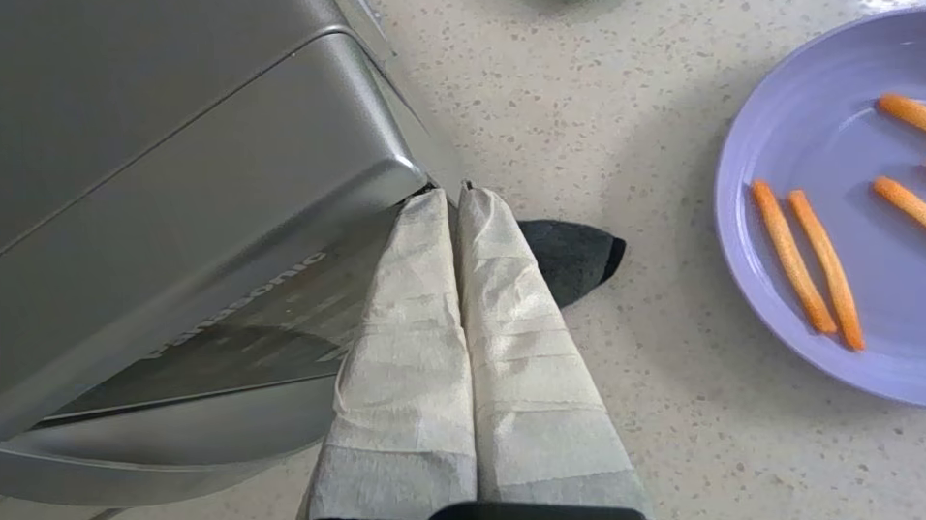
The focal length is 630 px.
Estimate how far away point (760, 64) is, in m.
0.35
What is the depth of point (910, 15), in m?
0.32
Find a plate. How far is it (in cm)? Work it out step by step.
Position in the image: (830, 345)
Endpoints: (858, 21), (858, 387)
Span in pixels = 387 - 21 = 366 px
Actual span: about 18.7 cm
Depth = focal length * actual span / span in pixels = 630 * 18.7 / 366 = 32.2 cm
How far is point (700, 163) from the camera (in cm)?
35.4
